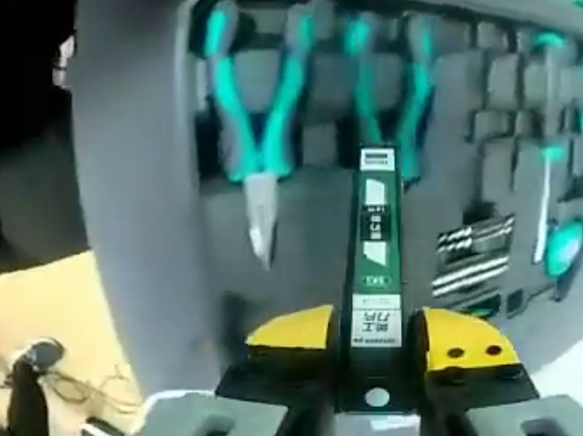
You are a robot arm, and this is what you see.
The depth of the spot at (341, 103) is 20.2 cm.
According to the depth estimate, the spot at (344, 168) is 21.9 cm from the camera.
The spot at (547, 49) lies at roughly 22.1 cm from the camera.
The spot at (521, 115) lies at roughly 23.6 cm from the camera.
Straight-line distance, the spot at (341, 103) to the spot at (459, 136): 9.1 cm.
